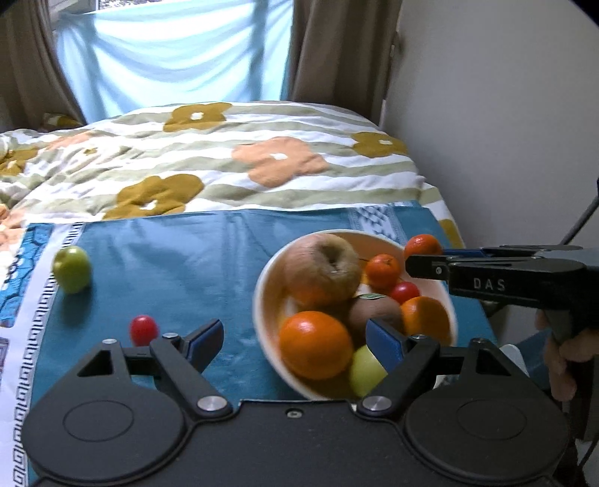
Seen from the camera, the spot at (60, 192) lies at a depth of 672 millimeters.
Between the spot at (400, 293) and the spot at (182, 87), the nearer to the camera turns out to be the spot at (400, 293).
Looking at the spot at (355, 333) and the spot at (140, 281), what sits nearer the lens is the spot at (355, 333).
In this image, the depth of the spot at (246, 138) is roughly 896 millimeters.
